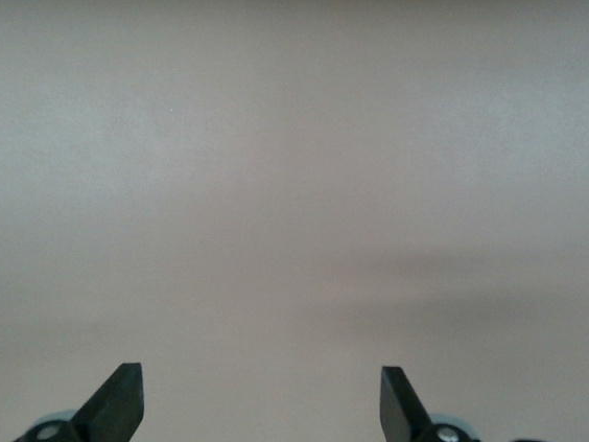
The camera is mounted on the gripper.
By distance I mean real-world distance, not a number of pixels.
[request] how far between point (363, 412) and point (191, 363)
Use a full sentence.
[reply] The vector from point (363, 412) to point (191, 363) has a length of 261 mm.
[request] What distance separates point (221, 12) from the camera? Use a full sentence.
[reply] Relative to the camera, point (221, 12) sits at a depth of 522 mm.
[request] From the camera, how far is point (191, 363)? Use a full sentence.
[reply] From the viewpoint of this photo, point (191, 363) is 571 mm away.
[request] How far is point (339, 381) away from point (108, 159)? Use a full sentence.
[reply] The actual distance between point (339, 381) and point (108, 159) is close to 448 mm.
